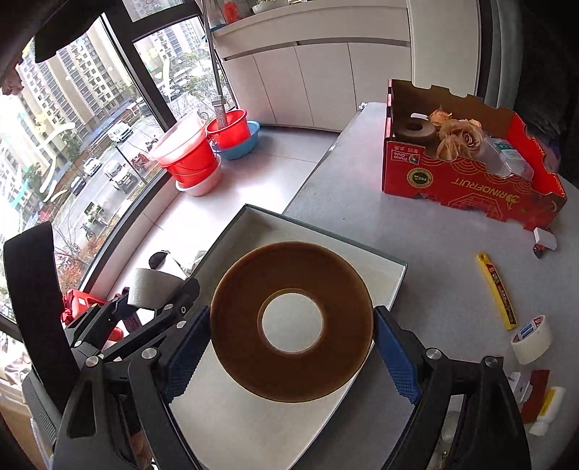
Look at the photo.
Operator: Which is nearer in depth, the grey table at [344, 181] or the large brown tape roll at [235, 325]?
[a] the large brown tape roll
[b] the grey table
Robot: [a]
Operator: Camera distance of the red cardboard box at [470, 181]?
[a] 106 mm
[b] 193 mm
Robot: [b]
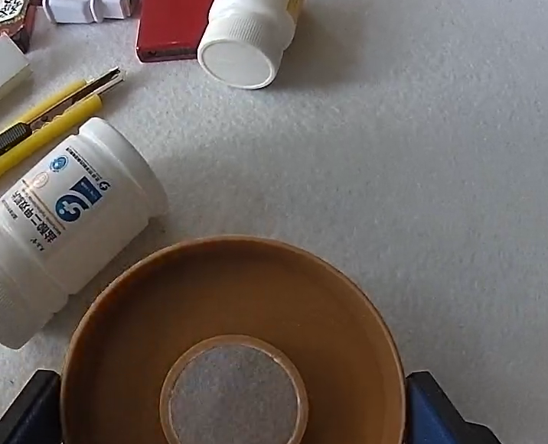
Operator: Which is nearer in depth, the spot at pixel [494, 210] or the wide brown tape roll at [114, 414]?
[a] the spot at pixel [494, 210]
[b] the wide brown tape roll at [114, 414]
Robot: [b]
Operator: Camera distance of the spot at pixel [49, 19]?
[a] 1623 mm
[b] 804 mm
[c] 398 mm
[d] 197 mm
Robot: [d]
